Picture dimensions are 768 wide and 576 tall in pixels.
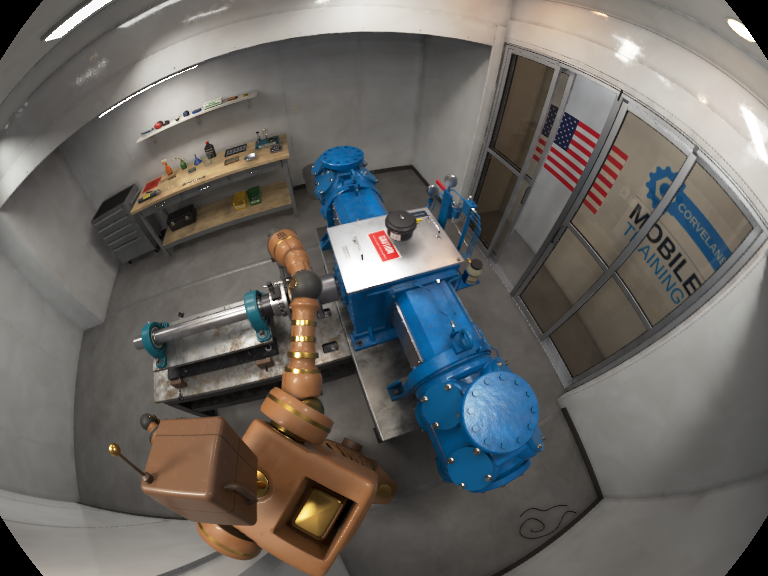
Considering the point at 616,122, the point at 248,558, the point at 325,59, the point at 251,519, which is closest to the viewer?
the point at 251,519

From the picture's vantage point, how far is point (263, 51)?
72.91 inches

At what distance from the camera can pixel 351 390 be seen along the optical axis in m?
2.024

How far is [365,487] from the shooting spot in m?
0.506

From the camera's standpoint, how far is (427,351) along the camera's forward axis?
106.2 cm

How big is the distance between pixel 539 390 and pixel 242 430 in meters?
2.563

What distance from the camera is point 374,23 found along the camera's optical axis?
1169 millimetres

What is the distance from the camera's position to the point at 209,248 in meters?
2.854

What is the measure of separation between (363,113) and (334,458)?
3.533 m

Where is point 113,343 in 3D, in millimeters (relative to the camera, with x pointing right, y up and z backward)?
(-3256, -668, -2013)

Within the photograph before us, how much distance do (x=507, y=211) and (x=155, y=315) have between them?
12.856 ft

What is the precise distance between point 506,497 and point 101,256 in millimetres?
5408

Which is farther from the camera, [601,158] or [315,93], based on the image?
[315,93]

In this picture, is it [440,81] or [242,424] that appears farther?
[440,81]

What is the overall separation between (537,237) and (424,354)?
8.542 feet

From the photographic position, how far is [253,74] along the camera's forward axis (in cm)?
202.5

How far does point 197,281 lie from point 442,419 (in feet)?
9.605

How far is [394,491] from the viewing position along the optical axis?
139.2cm

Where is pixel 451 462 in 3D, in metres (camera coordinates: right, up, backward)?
(0.248, -0.641, -0.823)

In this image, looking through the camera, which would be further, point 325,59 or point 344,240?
point 325,59

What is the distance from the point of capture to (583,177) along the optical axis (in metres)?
1.375

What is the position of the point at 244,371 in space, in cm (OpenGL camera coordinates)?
(-81.6, -48.8, -137.7)

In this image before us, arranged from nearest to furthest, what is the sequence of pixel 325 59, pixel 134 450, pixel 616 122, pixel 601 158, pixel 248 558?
pixel 248 558 → pixel 616 122 → pixel 601 158 → pixel 134 450 → pixel 325 59
